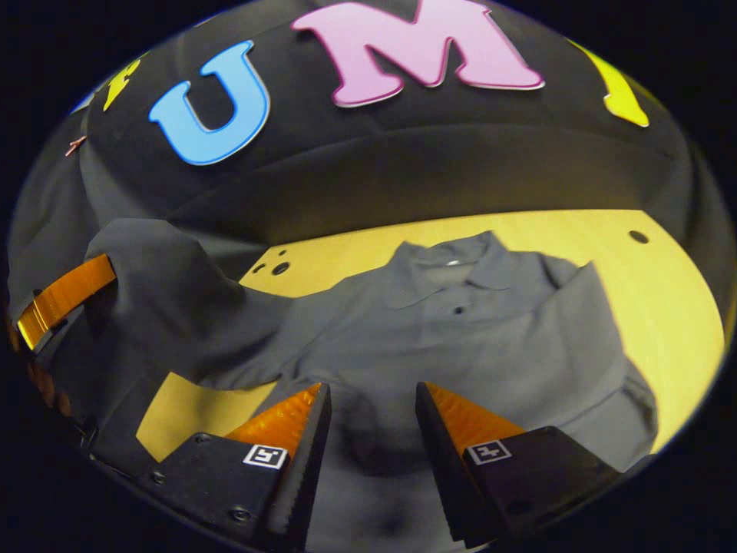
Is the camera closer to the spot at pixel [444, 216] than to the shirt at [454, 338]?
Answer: Nope
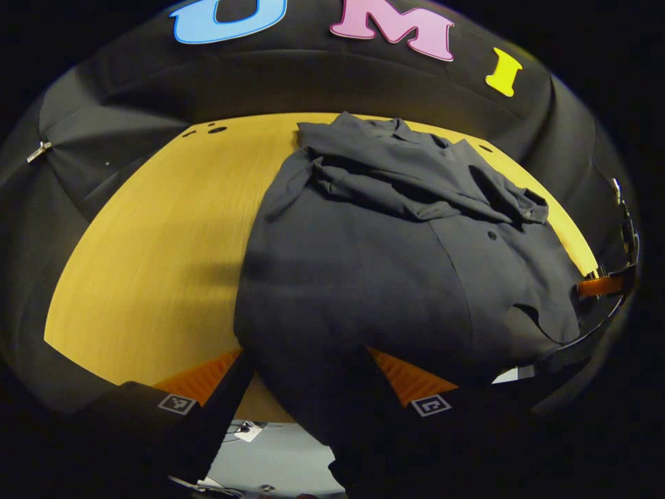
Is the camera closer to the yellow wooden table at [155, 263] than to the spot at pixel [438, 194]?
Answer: Yep
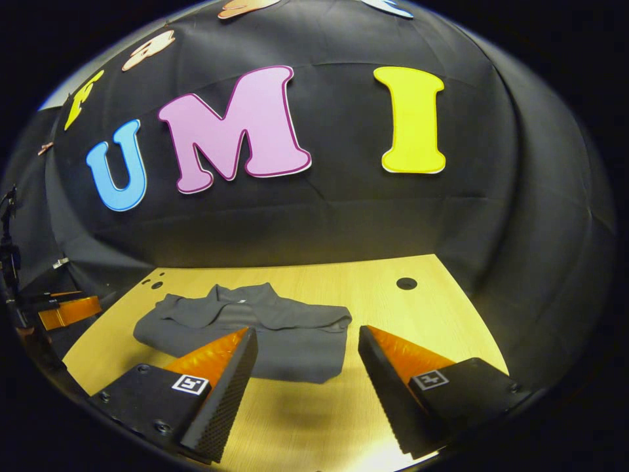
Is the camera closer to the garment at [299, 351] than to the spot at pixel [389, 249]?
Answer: Yep
